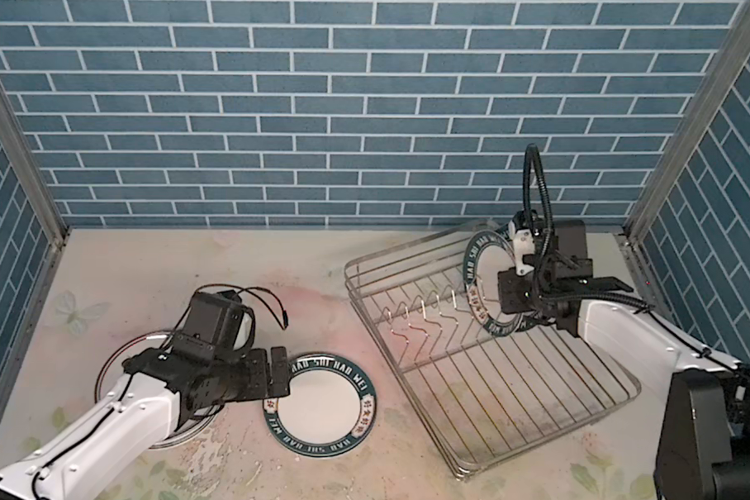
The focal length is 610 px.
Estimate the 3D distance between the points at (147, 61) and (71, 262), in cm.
43.4
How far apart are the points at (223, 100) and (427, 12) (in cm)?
36.4
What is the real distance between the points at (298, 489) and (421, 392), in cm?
25.3
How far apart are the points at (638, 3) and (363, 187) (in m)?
0.537
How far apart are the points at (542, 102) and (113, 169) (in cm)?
79.3
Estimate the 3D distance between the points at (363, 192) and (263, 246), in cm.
22.6
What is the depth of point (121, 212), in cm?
124.1
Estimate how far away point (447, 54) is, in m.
0.981
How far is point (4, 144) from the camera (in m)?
1.078
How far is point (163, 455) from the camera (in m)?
0.920
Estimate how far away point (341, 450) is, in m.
0.911
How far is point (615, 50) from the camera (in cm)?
97.8
